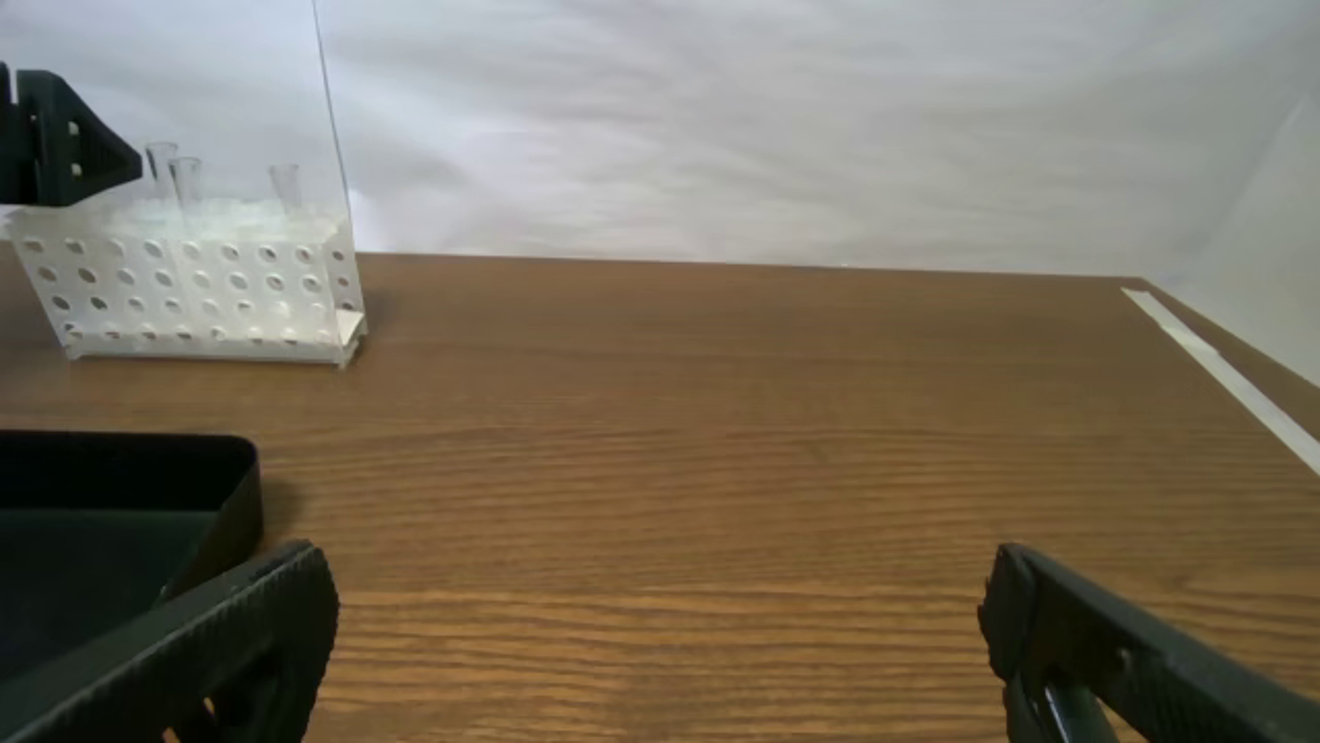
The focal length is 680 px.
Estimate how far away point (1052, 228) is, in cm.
64.7
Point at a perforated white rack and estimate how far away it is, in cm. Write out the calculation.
Position in the image: (221, 281)
Edge pixels: (185, 355), (189, 213)
Apparent size = √((189 − 185)² + (355 − 213)²) = 142 px
Real size ≈ 9.5 cm
Distance = focal length × real size / apparent size = 680 × 9.5 / 142 = 45.5 cm
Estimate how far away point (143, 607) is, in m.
0.286
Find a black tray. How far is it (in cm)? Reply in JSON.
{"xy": [130, 506], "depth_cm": 33.0}
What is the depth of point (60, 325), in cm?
43.4
